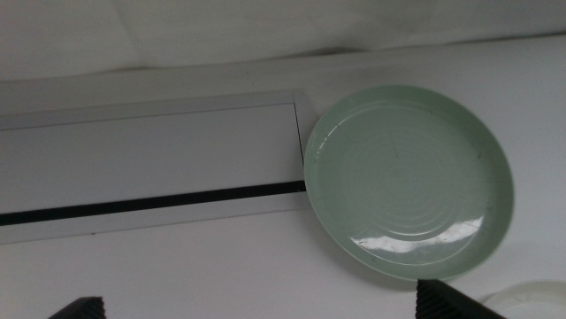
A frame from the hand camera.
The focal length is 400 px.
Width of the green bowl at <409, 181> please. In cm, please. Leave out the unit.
19.0
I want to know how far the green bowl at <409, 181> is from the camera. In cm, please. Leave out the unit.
37.4
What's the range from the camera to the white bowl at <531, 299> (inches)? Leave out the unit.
13.0
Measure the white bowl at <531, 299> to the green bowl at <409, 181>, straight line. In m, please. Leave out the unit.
0.136
